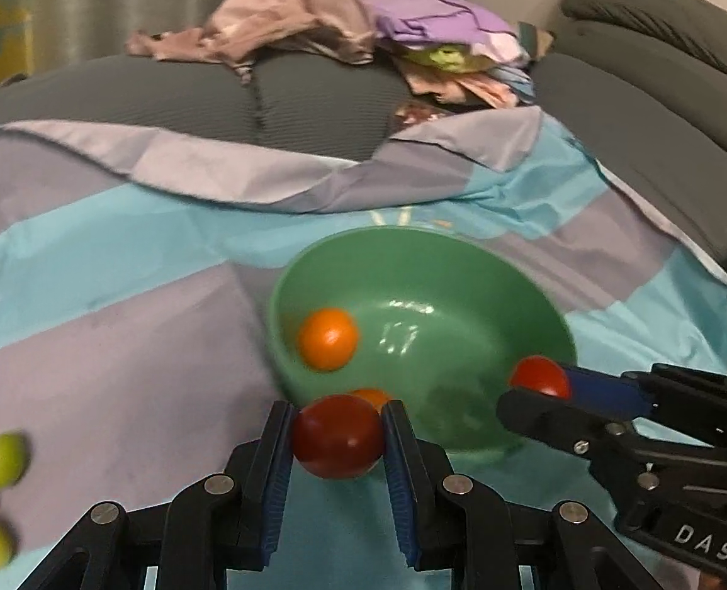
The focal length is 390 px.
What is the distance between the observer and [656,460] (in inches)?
3.24

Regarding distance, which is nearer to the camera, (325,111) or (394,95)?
(325,111)

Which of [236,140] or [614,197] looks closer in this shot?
[236,140]

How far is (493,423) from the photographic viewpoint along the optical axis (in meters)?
0.268

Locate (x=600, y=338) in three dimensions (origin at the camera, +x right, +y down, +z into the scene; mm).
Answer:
(270, 46, 380)

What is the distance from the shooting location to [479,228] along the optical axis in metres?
0.511

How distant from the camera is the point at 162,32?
0.674m

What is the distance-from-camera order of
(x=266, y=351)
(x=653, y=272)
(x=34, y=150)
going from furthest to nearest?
(x=653, y=272) → (x=34, y=150) → (x=266, y=351)

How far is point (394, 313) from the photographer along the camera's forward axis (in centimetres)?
33.1

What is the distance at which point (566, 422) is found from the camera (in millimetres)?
116

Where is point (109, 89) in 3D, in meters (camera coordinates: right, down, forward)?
(-0.327, -0.277, 0.377)

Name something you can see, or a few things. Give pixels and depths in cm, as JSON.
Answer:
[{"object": "green bowl", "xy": [444, 252], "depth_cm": 31.9}, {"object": "dark red tomato", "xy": [337, 436], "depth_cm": 10.2}]

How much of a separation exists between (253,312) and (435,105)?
552 millimetres

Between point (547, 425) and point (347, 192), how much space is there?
38.3 centimetres

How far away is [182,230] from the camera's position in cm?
39.9

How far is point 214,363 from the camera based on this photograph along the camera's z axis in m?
0.249

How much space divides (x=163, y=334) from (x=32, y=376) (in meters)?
0.119

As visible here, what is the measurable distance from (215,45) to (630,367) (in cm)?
68.6
